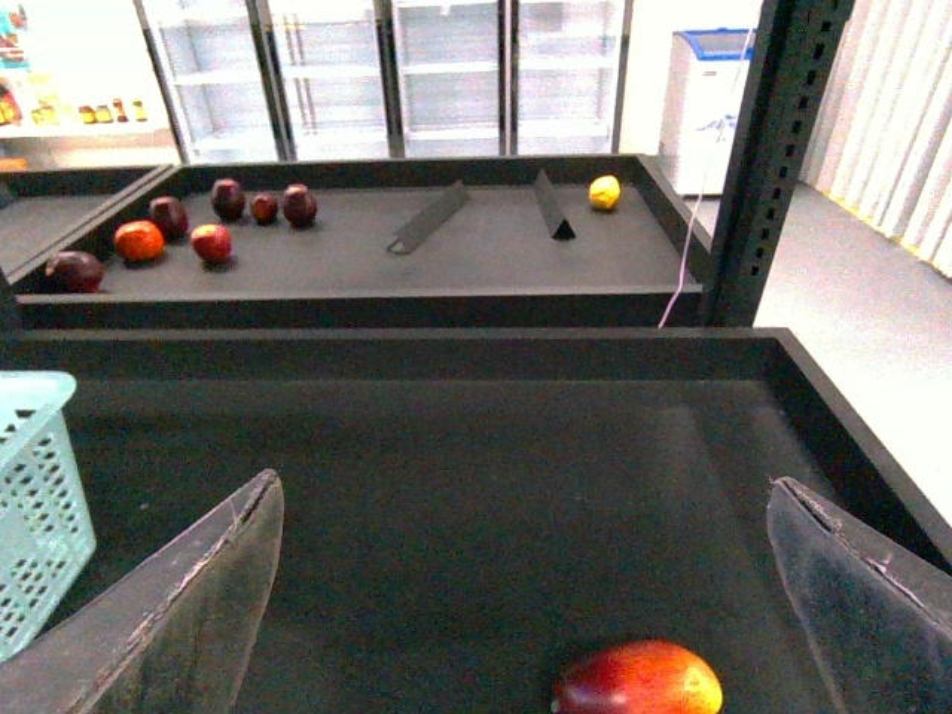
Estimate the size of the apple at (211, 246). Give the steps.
Real size ≈ 7.1 cm
Edge pixels: (211, 225), (211, 264)
Size in the image = 264 − 225 = 39 px
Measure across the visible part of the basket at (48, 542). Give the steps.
Real size ≈ 21.2 cm
Edge pixels: (47, 372), (47, 619)
Size in the image = 619 − 372 = 247 px
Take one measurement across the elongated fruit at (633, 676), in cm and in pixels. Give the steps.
Real size ≈ 10.9 cm
Edge pixels: (563, 676), (714, 676)
Size in the image = 714 − 563 = 151 px
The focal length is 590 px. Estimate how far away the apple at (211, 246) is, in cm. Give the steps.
Depth = focal length × real size ÷ size in the image = 590 × 7.1 ÷ 39 = 107.4 cm
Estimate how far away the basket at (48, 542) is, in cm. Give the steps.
Depth = focal length × real size ÷ size in the image = 590 × 21.2 ÷ 247 = 50.6 cm
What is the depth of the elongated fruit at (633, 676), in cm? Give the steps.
Depth = focal length × real size ÷ size in the image = 590 × 10.9 ÷ 151 = 42.6 cm
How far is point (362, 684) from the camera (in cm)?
46.4
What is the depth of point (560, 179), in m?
1.446
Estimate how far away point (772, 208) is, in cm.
68.0
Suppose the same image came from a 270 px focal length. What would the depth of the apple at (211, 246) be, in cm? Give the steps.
Depth = focal length × real size ÷ size in the image = 270 × 7.1 ÷ 39 = 49.2 cm
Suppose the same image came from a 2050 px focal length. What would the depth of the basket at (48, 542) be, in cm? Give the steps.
Depth = focal length × real size ÷ size in the image = 2050 × 21.2 ÷ 247 = 176.0 cm
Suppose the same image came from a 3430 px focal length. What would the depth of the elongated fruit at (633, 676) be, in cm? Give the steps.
Depth = focal length × real size ÷ size in the image = 3430 × 10.9 ÷ 151 = 247.6 cm
